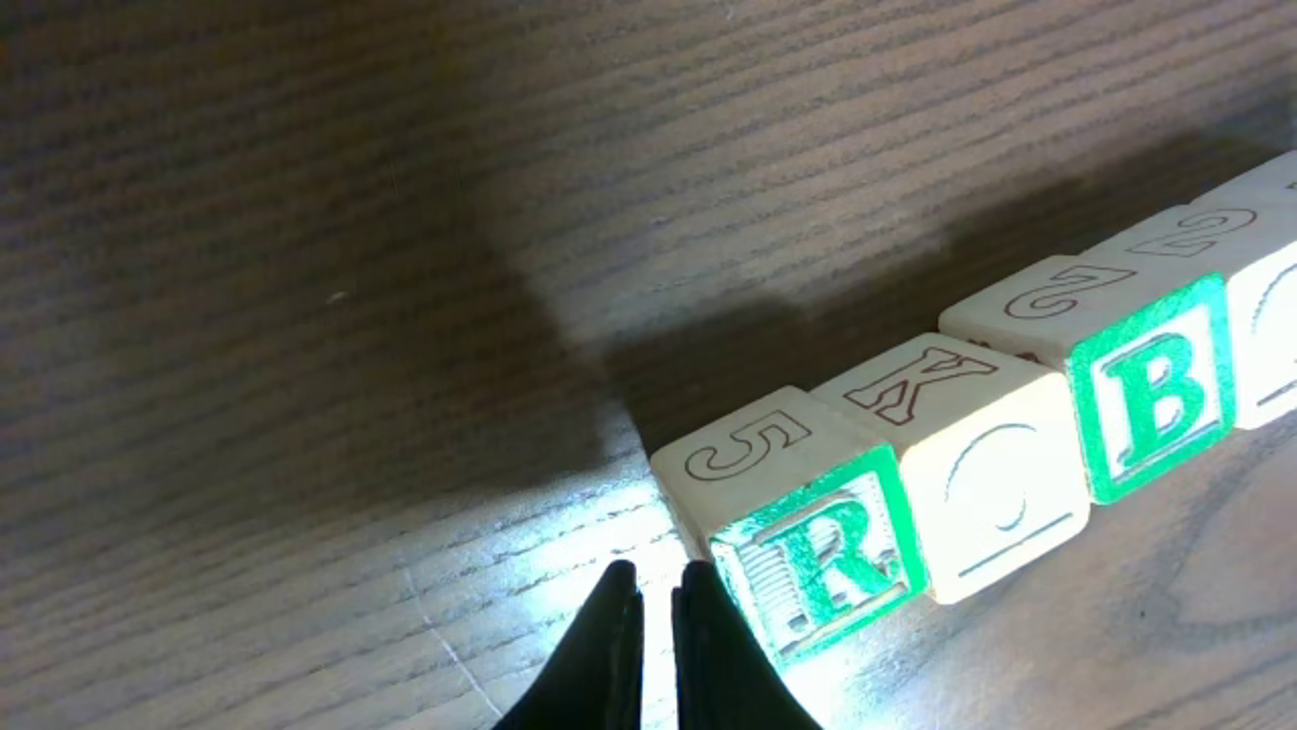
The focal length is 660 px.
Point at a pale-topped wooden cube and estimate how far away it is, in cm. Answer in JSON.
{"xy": [969, 408], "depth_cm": 9.5}
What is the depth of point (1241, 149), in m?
0.133
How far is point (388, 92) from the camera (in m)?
0.092
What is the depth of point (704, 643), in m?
0.069
